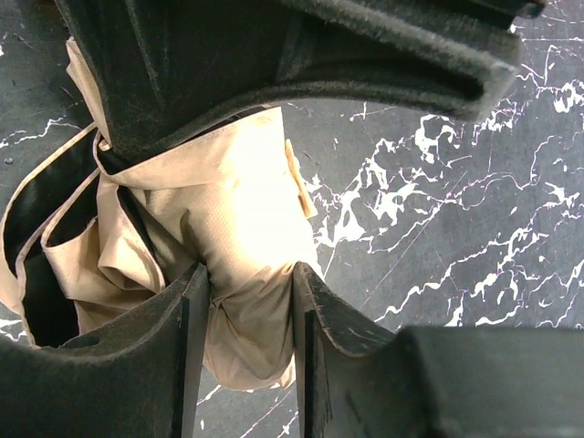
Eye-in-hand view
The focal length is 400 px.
Q1. What's the straight distance from the spot at column 245, row 171 over to the spot at column 467, row 135 in centimeters?
A1. That's roughly 21.3 centimeters.

Q2. I'd like to know the distance between the spot at column 46, row 136 and the spot at column 152, row 59. Give it in centimeters.
A2. It comes to 7.1 centimeters.

Q3. how far away is the spot at column 93, row 133 from the spot at column 343, row 32
Give it in centimeters.
A3. Around 11.5 centimeters, point to point.

Q4. Quick one: depth of the spot at column 217, row 357 in centimeters?
A4. Around 14.2 centimeters.

Q5. I want to know how far the spot at column 343, row 32 is from the camera. Give it in centimeters.
A5. Around 6.9 centimeters.

